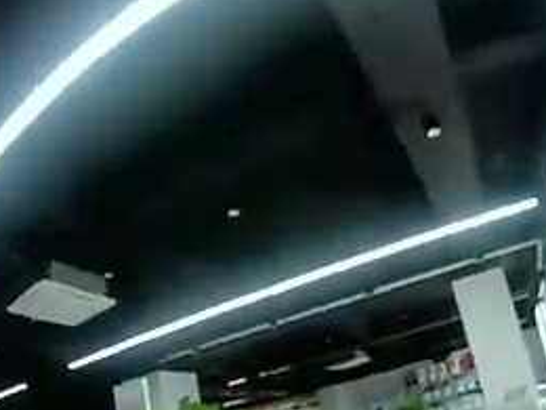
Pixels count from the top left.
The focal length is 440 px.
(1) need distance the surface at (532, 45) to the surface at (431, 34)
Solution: Around 0.68 meters.
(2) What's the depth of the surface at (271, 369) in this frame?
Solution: It's 5.12 meters away.
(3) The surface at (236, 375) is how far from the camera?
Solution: The camera is 5.21 meters from the surface at (236, 375).
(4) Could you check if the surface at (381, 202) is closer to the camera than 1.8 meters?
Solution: Nope
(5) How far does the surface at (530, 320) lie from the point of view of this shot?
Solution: The depth is 4.71 meters.
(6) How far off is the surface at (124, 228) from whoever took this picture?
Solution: Depth: 3.42 meters.
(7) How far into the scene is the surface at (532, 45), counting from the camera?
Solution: Roughly 2.23 meters.
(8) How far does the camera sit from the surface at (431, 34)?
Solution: Looks like 2.18 meters.
